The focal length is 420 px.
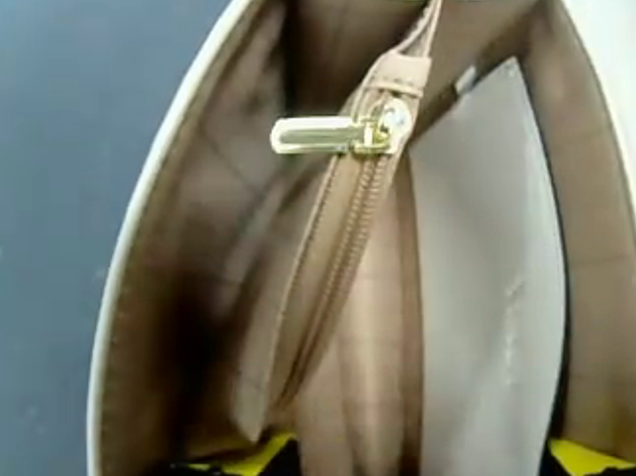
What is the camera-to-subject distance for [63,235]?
0.162 metres

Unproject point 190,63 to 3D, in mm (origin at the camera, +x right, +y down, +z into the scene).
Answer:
(-66, -85, 188)

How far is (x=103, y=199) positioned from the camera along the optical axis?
16.9 centimetres

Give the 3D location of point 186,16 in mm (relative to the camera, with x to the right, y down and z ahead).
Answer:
(-75, -116, 192)

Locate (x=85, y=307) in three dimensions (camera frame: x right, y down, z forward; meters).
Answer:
(-0.102, 0.026, 0.159)

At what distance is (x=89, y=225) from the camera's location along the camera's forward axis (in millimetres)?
165

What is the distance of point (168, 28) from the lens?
0.619 ft

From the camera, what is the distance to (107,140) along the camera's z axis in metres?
0.173

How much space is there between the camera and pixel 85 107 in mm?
173

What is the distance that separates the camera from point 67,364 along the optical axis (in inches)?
5.99

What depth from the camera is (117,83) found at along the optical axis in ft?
0.584

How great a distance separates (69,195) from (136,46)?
0.261 ft

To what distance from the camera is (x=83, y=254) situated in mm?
163
